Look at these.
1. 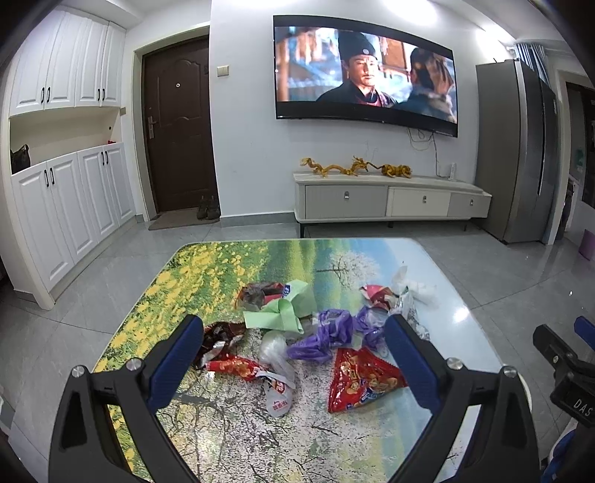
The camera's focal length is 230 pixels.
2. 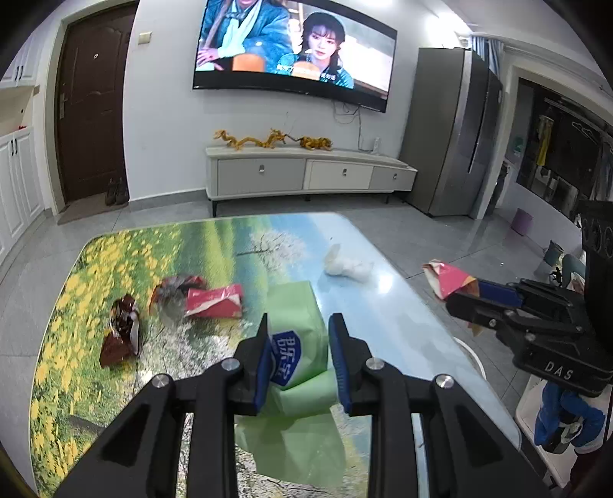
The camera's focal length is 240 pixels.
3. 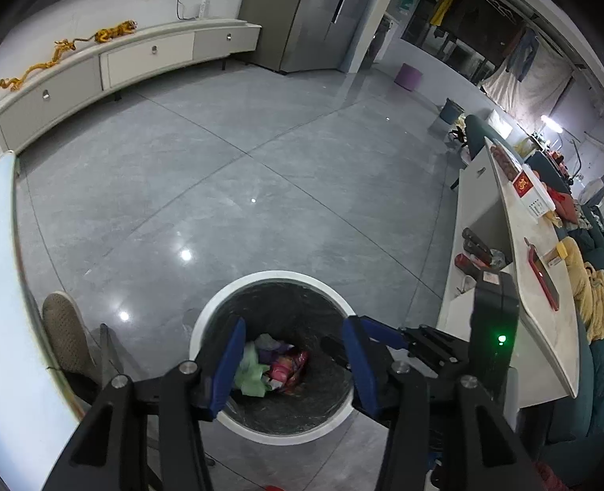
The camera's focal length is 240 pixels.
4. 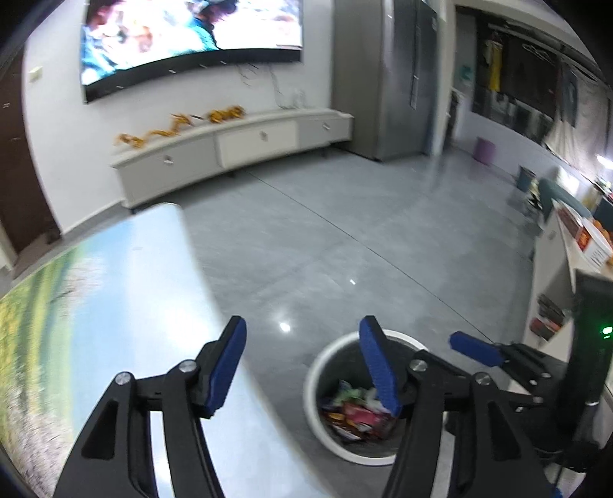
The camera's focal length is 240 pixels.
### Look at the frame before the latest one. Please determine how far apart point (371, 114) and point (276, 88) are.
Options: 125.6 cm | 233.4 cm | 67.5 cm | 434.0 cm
67.5 cm

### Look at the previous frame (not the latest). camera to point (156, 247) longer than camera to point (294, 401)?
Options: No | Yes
Yes

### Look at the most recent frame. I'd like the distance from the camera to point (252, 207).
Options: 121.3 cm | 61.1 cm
121.3 cm

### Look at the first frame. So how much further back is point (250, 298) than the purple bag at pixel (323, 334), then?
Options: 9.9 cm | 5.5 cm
5.5 cm

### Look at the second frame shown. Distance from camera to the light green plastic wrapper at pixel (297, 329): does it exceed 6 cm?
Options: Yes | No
Yes

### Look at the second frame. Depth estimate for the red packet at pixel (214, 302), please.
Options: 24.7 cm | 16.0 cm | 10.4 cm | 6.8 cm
24.7 cm

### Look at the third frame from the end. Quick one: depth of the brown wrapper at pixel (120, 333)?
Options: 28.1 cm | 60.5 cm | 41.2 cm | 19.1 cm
19.1 cm

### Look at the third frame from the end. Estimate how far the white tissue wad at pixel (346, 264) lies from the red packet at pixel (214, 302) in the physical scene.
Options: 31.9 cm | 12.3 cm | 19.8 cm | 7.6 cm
19.8 cm

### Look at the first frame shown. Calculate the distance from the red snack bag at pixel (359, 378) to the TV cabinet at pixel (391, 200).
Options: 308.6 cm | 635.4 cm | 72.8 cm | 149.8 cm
149.8 cm

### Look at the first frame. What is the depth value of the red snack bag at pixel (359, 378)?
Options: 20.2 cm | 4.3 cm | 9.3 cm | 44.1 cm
20.2 cm

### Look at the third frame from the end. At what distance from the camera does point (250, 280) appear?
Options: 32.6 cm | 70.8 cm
32.6 cm

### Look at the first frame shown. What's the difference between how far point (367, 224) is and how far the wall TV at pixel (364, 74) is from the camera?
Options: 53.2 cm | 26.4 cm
53.2 cm

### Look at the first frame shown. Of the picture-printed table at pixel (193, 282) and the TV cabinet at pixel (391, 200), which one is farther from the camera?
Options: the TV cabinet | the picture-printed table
the TV cabinet

